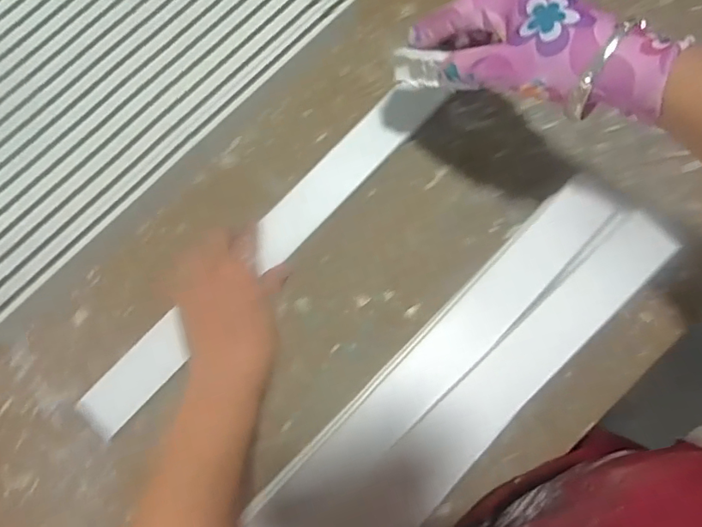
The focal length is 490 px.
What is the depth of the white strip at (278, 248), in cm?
42.4
